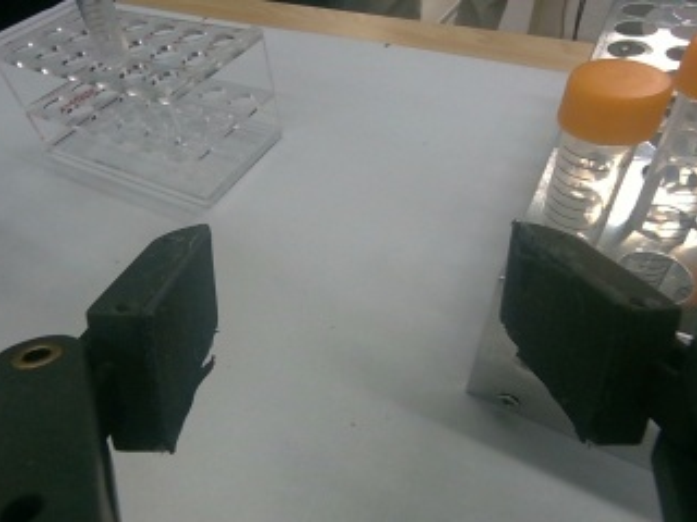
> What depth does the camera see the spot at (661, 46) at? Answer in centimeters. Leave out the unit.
22.4
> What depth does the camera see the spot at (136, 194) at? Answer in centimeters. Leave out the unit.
29.0
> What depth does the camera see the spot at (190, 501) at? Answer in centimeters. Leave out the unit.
17.0
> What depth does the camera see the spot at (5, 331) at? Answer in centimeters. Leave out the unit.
22.4
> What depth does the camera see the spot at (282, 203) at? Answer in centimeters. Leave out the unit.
27.7
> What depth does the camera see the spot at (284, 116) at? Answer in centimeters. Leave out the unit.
34.0
